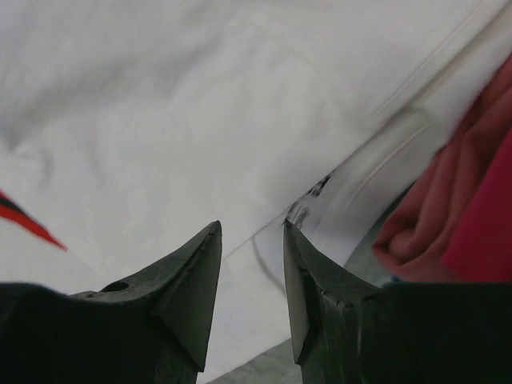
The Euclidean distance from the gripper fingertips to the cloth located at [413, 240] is 7.4 cm.
